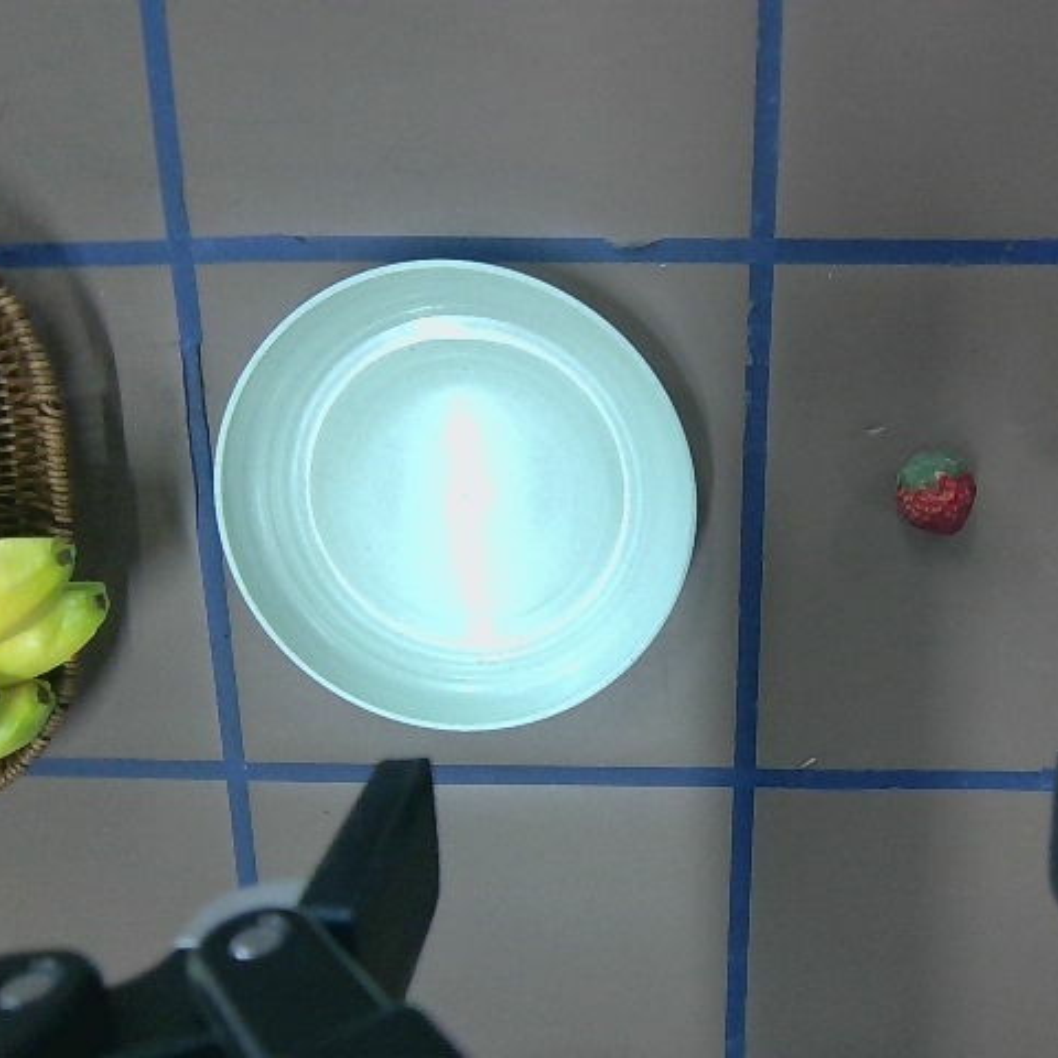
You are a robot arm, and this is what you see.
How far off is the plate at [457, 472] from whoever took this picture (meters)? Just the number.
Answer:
0.438
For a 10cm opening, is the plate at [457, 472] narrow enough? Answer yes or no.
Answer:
no
